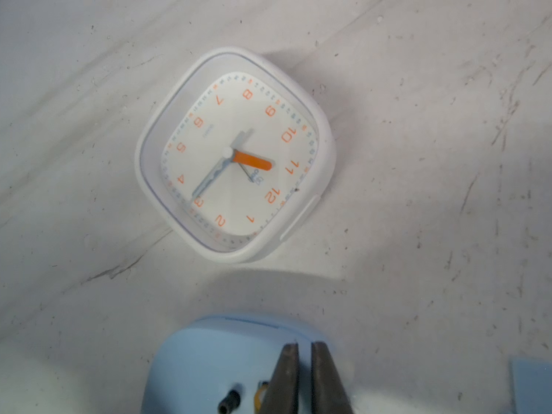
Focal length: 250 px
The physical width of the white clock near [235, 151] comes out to 9.3 cm.
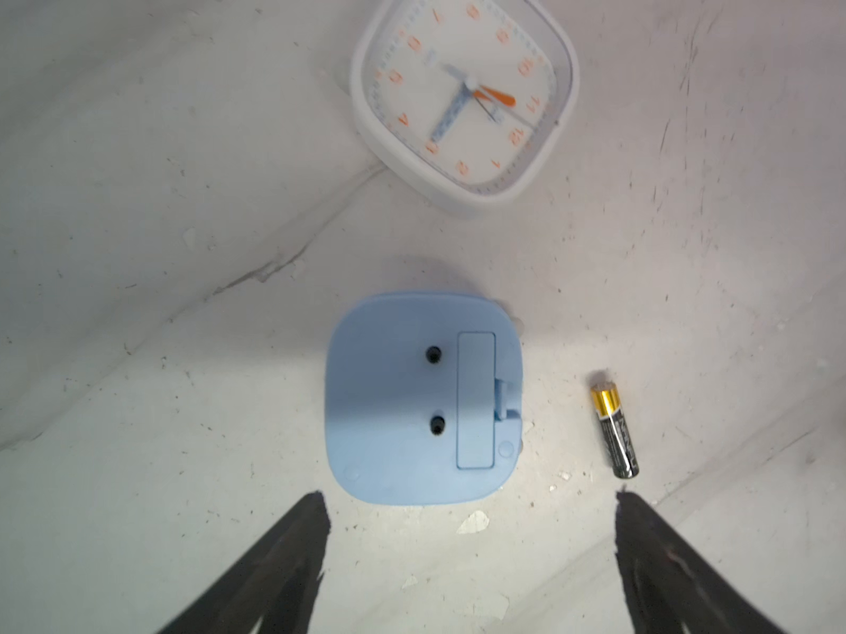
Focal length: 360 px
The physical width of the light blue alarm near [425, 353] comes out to 8.7 cm.
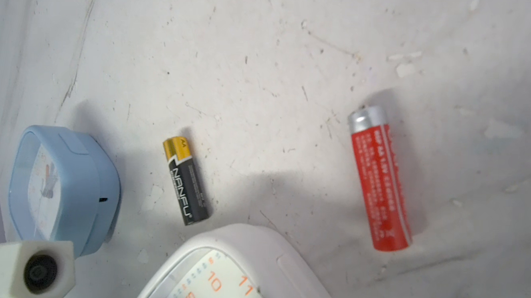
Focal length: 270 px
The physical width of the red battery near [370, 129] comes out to 1.3 cm.
